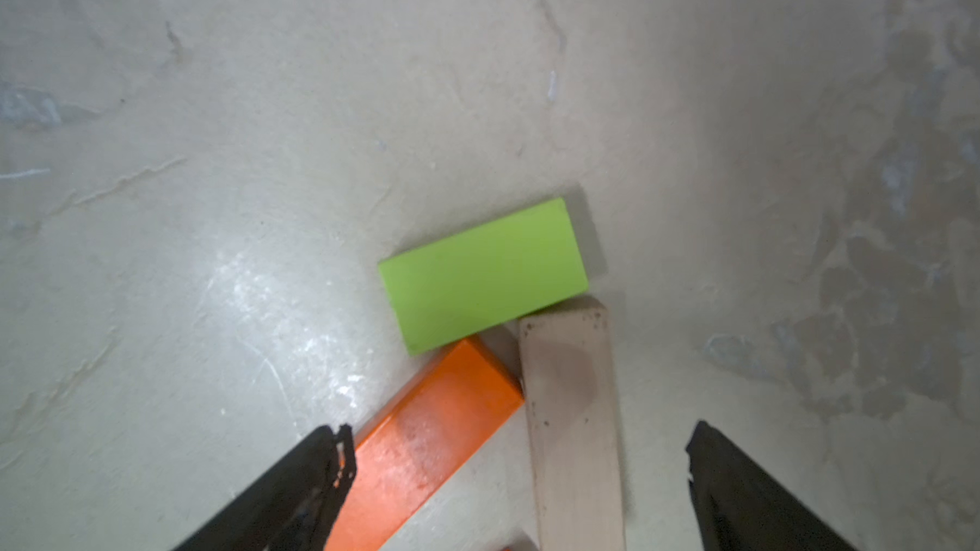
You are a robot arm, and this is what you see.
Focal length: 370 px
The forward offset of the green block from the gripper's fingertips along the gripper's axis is 36 millimeters.
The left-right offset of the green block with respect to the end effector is 13 millimeters to the left.
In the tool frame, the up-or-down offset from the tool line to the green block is 28 millimeters up.
